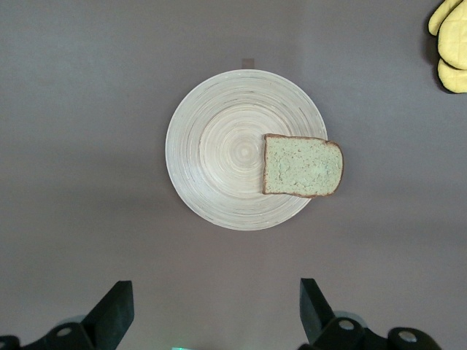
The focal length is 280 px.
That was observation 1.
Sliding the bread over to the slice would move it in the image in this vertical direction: up.
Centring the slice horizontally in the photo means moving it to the left.
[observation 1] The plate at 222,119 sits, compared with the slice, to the left in the photo.
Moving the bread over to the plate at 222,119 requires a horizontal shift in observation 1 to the left.
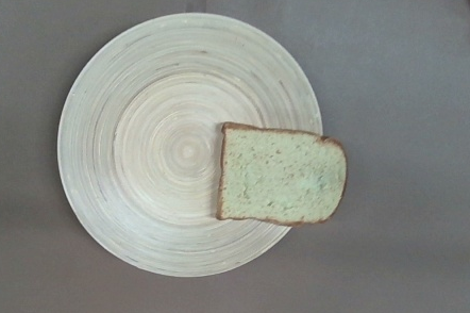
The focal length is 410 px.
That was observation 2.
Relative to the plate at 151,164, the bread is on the right in the image.
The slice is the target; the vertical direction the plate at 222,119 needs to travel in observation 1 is up.
